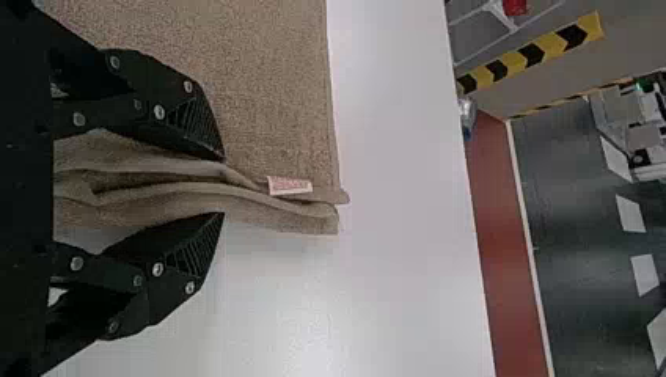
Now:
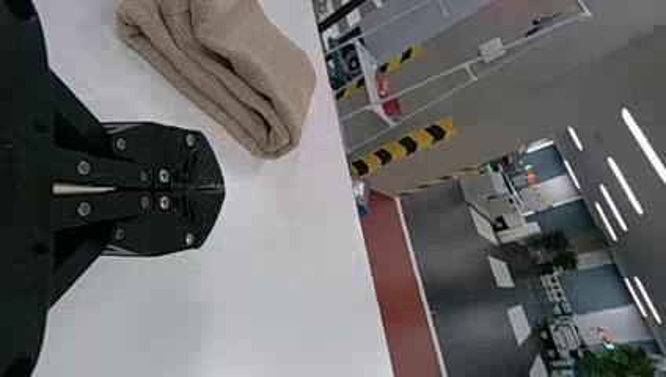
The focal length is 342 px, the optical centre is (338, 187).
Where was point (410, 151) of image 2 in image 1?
[533, 62]
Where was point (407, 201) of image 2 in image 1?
[520, 125]
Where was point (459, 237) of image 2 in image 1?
[581, 171]
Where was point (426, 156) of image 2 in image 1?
[553, 68]
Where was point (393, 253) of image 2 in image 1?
[497, 183]
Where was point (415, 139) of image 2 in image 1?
[541, 46]
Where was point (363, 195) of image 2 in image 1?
[469, 116]
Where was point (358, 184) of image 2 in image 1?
[464, 103]
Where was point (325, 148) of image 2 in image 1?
[424, 32]
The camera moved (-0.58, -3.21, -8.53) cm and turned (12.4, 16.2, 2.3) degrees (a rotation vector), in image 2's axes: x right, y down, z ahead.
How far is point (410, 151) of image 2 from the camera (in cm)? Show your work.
Match in image 1: (533, 62)
Lens distortion: small
Corrected for the turn = (533, 62) rotated by (-12.4, -16.2, -2.3) degrees = (411, 145)
Disparity in y = 145 − 151 = -6 px, too small to triangulate
Depth by eye ≈ 225.8 cm
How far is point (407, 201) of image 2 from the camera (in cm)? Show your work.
Match in image 1: (520, 125)
Lens distortion: small
Corrected for the turn = (520, 125) rotated by (-12.4, -16.2, -2.3) degrees = (407, 198)
Disparity in y = 198 − 201 = -3 px, too small to triangulate
Depth by eye ≈ 354.8 cm
